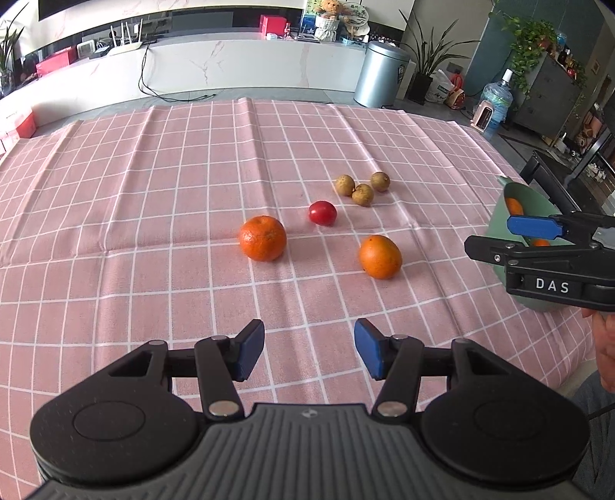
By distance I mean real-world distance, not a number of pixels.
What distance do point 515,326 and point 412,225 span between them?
0.619ft

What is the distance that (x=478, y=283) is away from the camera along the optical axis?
1.018 ft

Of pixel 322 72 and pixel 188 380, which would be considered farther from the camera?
pixel 322 72

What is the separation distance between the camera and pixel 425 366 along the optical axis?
90 millimetres

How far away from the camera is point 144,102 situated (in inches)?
48.02

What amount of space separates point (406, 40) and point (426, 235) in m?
2.064

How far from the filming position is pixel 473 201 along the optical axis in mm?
414

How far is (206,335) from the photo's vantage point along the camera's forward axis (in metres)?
0.223

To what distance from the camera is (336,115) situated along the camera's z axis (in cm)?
49.6

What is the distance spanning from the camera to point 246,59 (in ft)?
4.241

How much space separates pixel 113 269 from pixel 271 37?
5.327ft

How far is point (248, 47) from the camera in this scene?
123.4cm

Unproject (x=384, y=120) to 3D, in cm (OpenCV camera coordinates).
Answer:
(15.4, -28.1, 52.7)

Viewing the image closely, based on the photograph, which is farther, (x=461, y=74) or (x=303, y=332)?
(x=461, y=74)

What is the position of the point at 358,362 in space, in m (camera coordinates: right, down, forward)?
(0.042, 0.090, 0.233)

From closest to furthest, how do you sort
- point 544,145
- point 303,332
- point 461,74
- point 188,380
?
point 188,380, point 303,332, point 461,74, point 544,145

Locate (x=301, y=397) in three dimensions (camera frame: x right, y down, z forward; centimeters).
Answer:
(-0.6, 11.0, 20.8)

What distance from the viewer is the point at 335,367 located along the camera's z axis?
0.228m

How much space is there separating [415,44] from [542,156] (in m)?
1.561

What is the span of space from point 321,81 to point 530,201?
5.142 ft

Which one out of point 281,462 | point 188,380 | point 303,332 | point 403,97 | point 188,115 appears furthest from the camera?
point 403,97

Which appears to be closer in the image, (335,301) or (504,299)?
(335,301)

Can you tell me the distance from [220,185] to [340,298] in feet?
0.639
